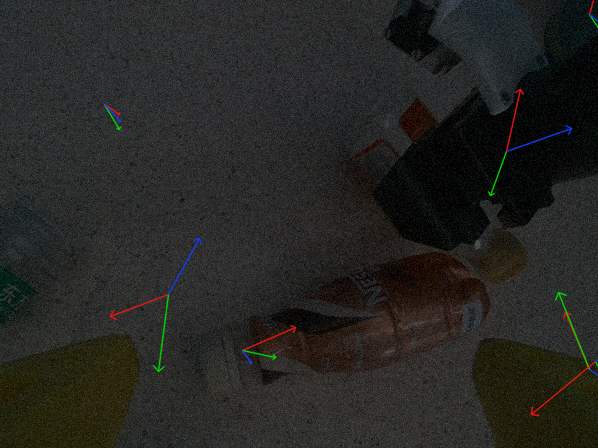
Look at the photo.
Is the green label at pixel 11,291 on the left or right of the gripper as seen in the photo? Left
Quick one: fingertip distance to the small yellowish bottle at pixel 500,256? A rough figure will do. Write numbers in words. Twenty-two centimetres
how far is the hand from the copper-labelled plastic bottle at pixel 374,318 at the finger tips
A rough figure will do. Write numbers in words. Eleven centimetres
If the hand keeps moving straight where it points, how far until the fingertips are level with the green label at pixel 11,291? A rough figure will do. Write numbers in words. Six centimetres
